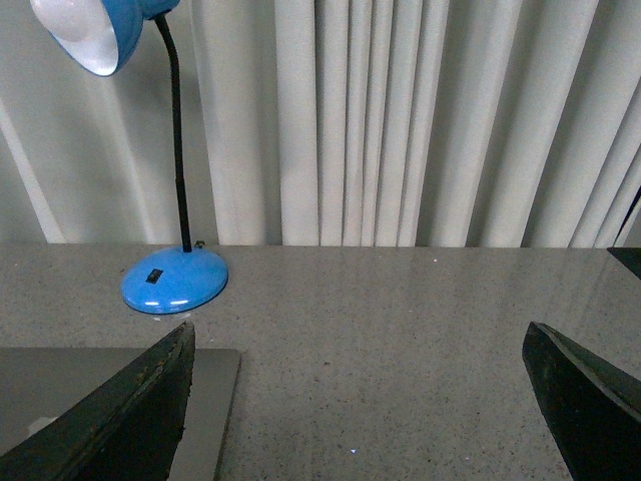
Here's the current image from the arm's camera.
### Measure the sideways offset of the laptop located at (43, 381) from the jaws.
28.5 cm to the left.

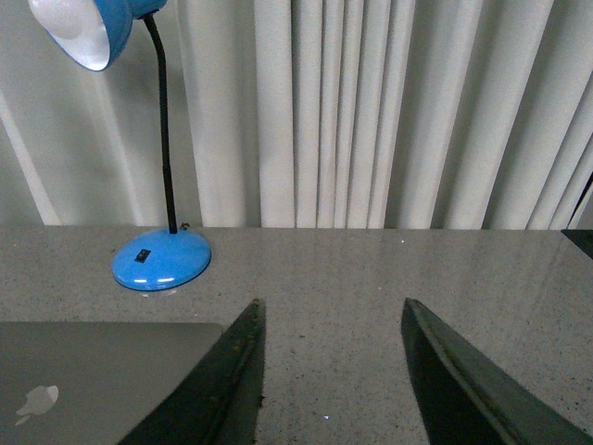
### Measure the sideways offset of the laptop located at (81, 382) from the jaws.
22.3 cm to the left.

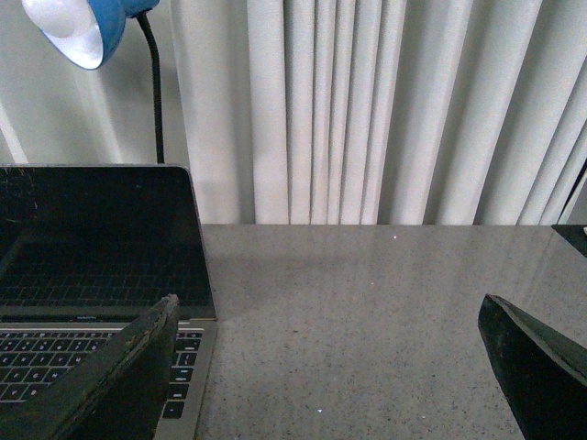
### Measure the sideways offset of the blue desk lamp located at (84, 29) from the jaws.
20.9 cm to the left.

